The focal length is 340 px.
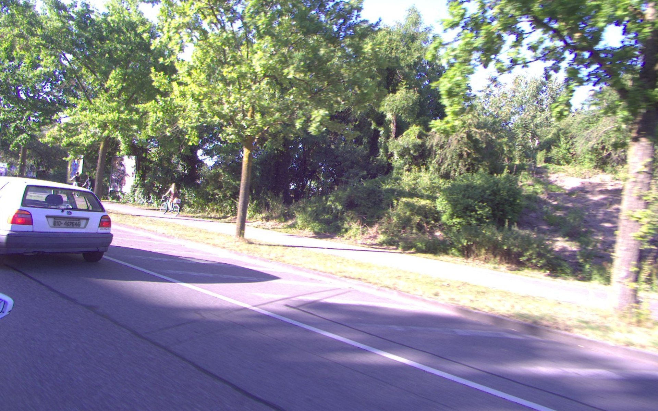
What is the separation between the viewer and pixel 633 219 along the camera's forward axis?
6097 mm

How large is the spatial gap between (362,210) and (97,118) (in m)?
12.8

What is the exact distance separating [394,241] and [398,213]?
147cm

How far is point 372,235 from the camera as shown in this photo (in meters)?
15.9

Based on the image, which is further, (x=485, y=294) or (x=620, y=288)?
(x=485, y=294)

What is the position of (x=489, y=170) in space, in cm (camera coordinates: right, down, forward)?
(867, -233, 1843)

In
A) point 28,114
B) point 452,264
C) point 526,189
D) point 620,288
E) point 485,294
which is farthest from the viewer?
point 28,114

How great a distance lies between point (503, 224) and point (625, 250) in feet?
30.7

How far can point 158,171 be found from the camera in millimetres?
22682

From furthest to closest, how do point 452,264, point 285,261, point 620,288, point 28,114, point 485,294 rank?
point 28,114
point 452,264
point 285,261
point 485,294
point 620,288

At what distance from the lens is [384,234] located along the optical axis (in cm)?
1519

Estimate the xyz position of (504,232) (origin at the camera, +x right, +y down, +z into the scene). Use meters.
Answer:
(6.77, 0.67, 13.15)

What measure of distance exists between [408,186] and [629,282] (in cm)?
1233

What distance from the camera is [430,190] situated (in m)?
17.3

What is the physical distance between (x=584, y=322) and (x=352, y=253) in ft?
22.6

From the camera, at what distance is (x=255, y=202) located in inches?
758

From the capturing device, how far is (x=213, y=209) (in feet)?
67.5

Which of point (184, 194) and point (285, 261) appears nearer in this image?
point (285, 261)

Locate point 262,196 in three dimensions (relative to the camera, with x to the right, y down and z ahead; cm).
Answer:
(-409, -106, 2040)

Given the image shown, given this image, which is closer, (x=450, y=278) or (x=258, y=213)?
(x=450, y=278)

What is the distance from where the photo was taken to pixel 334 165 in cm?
2215

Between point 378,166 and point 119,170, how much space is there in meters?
21.5

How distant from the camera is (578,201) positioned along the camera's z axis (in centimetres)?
1608
